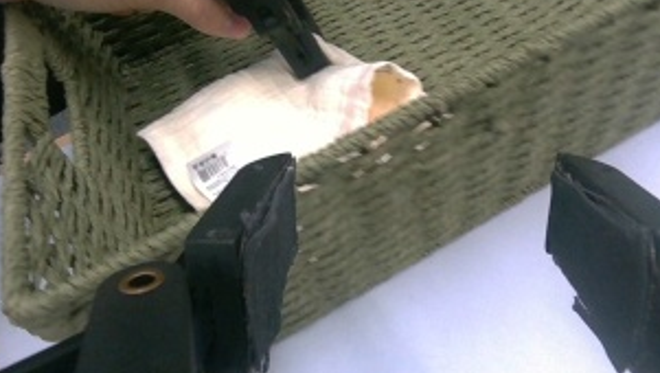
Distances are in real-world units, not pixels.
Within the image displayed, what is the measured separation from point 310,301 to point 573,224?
0.514ft

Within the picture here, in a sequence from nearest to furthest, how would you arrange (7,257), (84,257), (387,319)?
(7,257)
(84,257)
(387,319)

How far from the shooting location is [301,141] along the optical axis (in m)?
0.282

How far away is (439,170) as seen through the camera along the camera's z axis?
18.6 cm

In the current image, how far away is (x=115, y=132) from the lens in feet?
0.982

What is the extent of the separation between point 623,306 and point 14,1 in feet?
0.929

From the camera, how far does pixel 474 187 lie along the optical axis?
0.698 ft

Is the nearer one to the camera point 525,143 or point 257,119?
point 525,143

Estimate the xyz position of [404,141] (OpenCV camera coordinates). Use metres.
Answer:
(0.026, -0.015, 0.161)

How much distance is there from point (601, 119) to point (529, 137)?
0.053 metres

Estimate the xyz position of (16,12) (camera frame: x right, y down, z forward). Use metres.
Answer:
(-0.150, -0.085, 0.242)

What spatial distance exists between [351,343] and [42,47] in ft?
0.702

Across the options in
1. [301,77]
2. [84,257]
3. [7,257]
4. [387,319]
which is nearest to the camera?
[7,257]

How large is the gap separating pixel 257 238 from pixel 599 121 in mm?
211

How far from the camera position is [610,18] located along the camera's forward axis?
0.159 meters

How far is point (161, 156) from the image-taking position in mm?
298

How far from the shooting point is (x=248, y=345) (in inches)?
2.94

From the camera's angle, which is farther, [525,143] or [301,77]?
[301,77]

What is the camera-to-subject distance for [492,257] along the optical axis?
0.796 feet

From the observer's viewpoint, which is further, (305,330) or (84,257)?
(305,330)

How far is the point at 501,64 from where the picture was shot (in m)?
0.154

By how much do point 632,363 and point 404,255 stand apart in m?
0.163

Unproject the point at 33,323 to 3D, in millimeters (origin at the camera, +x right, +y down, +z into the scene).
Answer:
(-83, 38, 146)
